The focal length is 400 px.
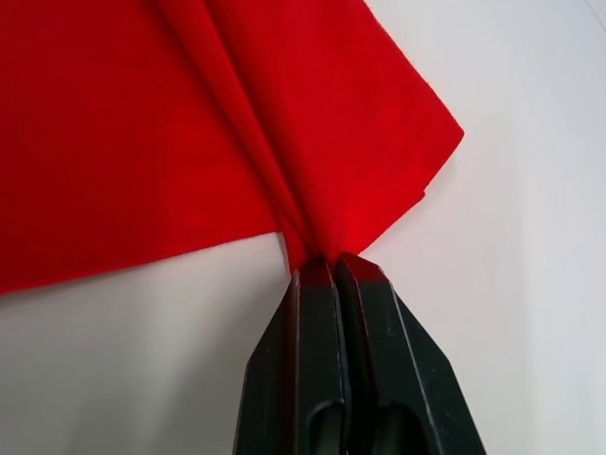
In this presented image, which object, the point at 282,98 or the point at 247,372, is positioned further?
the point at 282,98

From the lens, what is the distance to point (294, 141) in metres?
0.10

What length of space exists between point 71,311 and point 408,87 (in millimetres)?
108

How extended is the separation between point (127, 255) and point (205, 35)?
55 mm

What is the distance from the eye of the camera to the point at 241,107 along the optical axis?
0.10m

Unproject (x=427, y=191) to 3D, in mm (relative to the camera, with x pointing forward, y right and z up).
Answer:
(131, 42, 12)

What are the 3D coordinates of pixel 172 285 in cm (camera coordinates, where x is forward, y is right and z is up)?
(8.8, -2.9, -1.3)

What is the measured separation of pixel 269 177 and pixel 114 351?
0.05 meters

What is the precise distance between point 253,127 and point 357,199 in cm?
3.3

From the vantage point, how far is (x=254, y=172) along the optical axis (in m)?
0.10

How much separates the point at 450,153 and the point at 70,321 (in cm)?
11.3

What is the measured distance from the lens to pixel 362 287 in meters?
0.07

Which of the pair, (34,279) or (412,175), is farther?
(412,175)

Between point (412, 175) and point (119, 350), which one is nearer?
point (119, 350)

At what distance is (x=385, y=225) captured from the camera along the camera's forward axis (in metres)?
0.11

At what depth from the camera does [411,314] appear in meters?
0.07

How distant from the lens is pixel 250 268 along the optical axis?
9.2 centimetres

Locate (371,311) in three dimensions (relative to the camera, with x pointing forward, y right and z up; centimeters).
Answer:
(6.7, 1.1, -1.4)

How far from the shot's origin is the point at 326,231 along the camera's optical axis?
0.10 m

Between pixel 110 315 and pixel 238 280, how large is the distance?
0.089 feet

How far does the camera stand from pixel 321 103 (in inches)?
4.33
